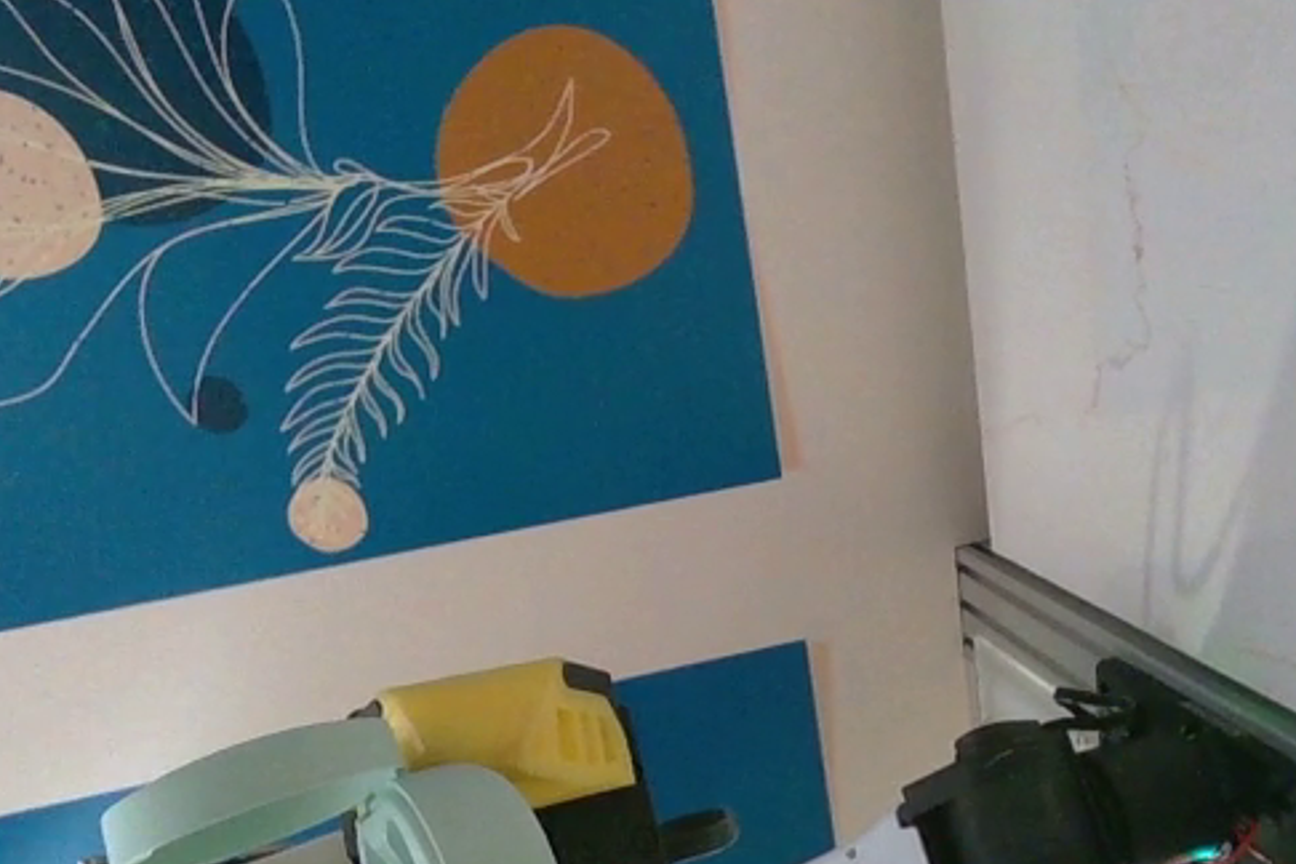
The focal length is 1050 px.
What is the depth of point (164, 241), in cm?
62.4
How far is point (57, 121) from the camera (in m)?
0.597
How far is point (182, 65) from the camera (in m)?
0.603
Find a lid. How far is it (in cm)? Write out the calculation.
Position in the image: (236, 804)
Endpoints: (105, 845), (396, 748)
Apparent size = sqrt((396 - 105)^2 + (845 - 748)^2) = 307 px
True size: about 4.3 cm
Depth = focal length * true size / apparent size = 1050 * 4.3 / 307 = 14.7 cm
